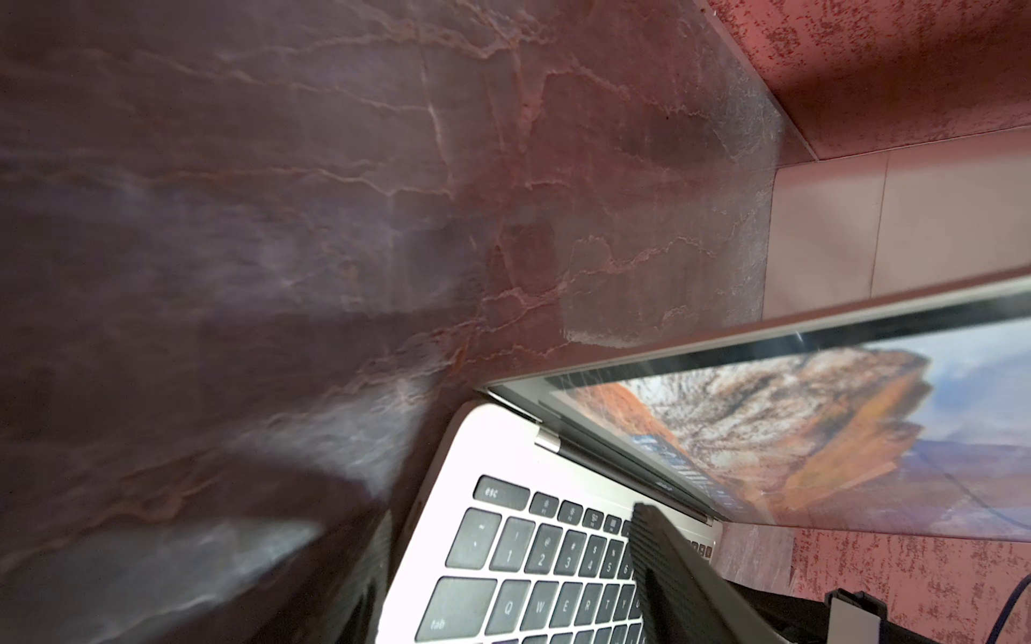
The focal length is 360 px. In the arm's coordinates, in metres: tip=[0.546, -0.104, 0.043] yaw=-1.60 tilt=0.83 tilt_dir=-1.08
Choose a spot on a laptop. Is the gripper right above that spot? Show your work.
Laptop: pixel (846, 417)
Going straight down, the gripper lands at: (470, 495)
Error right in the image ≈ 0.060 m
Error up in the image ≈ 0.028 m
Image right, in the arm's axes = (cos(yaw), sin(yaw)) = (cos(-1.60), sin(-1.60)) = (-0.029, -1.000)
Image up, in the arm's axes = (-sin(yaw), cos(yaw)) = (1.000, -0.029)
Move = error right × image right + error up × image up = 0.060 × (-0.029, -1.000) + 0.028 × (1.000, -0.029) = (0.026, -0.061) m
Goal = tip + move = (0.546, -0.104) + (0.026, -0.061) = (0.572, -0.165) m
Length of the move = √(0.026² + (-0.061)²) = 0.066 m
Lined up (within 0.02 m)? 0.066 ≥ 0.02, so no
